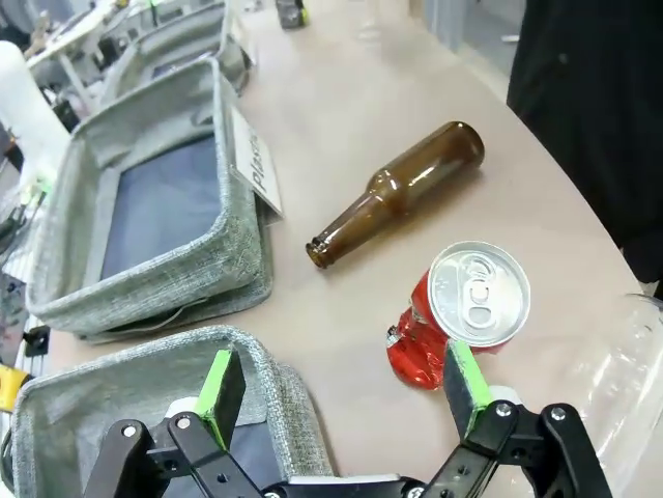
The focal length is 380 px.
Give the depth of the red can at (456, 316) relative to the camera.
16.0 cm
Camera distance of the spot at (195, 230)?
36.9 cm
Depth to the spot at (452, 19), please.
178.9 cm
Let me know the depth of the spot at (525, 187).
34.4 cm
